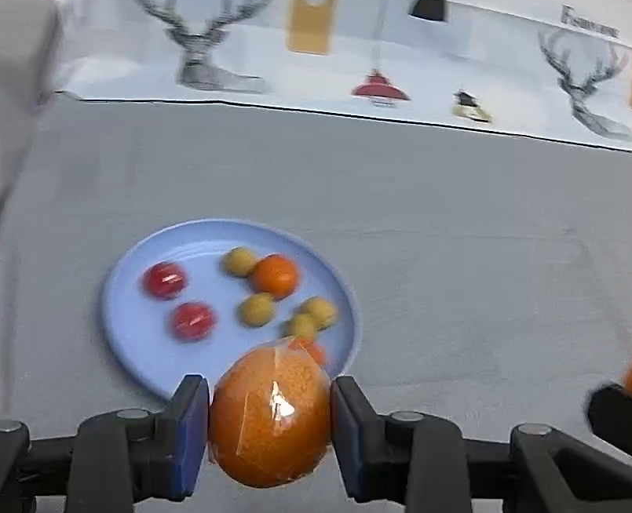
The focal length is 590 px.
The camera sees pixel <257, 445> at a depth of 13.0 cm.
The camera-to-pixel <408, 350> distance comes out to 48.3 cm.
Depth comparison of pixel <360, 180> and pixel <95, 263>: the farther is pixel <360, 180>.
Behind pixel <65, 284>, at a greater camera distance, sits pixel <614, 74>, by 42.9 cm.
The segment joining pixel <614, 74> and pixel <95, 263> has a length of 87.1 cm.
